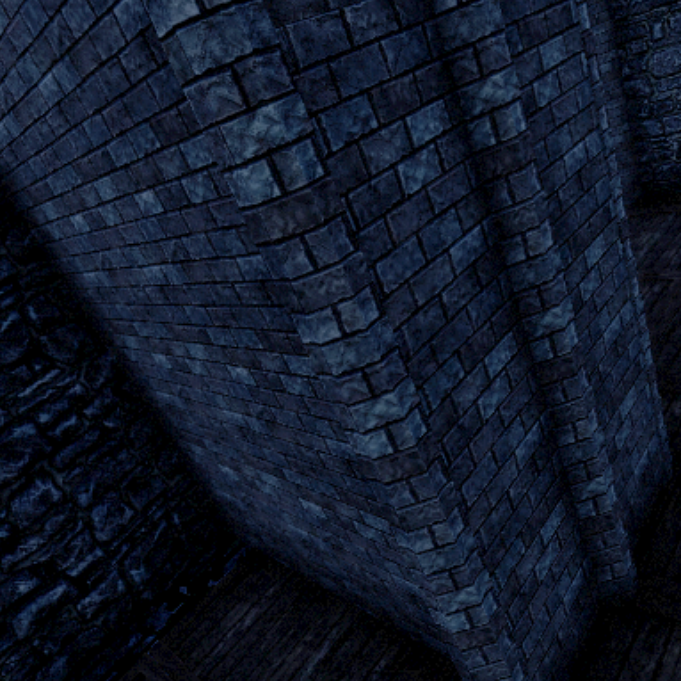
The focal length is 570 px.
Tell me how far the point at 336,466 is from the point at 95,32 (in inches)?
130

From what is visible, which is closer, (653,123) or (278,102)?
(278,102)

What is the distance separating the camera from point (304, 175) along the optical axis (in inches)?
99.2

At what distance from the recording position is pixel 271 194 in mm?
2547

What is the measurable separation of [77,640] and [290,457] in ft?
12.6

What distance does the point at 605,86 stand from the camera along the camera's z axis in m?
11.8

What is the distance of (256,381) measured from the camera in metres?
4.55

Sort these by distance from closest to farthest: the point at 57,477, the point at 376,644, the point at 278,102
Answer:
1. the point at 278,102
2. the point at 376,644
3. the point at 57,477

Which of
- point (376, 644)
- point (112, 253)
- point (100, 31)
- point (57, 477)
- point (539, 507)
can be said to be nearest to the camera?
point (100, 31)

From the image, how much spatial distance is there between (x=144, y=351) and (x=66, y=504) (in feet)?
6.59

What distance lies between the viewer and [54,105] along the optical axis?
168 inches

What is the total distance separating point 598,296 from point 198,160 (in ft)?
10.5

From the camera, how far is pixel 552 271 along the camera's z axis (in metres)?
3.65

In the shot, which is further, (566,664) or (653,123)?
(653,123)

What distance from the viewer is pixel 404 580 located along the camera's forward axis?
187 inches

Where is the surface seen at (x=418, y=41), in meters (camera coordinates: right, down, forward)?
(0.41, -1.57, 2.97)

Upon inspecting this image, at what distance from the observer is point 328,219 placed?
8.62 feet

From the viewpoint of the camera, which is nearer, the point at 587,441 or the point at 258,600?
the point at 587,441

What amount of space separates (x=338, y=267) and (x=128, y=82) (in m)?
1.88

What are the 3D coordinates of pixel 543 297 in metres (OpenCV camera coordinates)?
(1.34, -0.28, 3.70)

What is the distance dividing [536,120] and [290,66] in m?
2.03

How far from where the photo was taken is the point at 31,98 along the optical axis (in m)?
4.47

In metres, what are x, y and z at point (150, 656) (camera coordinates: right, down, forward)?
(-2.12, 3.55, 6.44)
